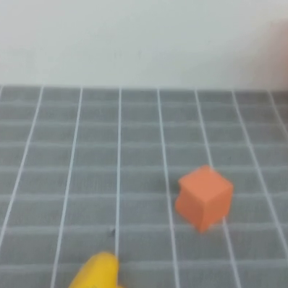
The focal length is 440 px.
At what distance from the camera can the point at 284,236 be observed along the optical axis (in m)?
0.41

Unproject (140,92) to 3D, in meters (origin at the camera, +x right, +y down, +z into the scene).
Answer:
(-0.004, -0.069, 0.583)

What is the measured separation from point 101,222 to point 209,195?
10.2 centimetres

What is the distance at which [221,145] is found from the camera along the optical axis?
0.50 metres

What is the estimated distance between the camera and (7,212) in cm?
40.5

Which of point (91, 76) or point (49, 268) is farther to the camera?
point (91, 76)

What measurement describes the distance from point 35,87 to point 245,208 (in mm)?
316

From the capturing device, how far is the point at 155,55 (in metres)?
0.55

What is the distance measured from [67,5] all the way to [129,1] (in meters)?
0.07

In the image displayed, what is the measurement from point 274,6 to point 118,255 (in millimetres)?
337

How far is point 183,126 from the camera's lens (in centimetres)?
52.6

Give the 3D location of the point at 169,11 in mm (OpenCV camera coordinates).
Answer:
(30, -153, 512)

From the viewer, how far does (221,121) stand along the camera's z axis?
1.761ft

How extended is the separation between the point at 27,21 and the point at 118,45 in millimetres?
108

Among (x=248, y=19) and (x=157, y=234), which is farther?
(x=248, y=19)

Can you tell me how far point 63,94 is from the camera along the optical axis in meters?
0.57

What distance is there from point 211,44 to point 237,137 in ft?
0.40

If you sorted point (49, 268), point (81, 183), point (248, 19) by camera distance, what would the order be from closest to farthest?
point (49, 268) → point (81, 183) → point (248, 19)

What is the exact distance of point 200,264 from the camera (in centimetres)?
37.5

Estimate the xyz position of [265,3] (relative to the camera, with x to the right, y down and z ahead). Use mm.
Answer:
(140, -161, 507)

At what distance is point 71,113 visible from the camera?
21.19 inches

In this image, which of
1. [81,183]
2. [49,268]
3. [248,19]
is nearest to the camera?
[49,268]
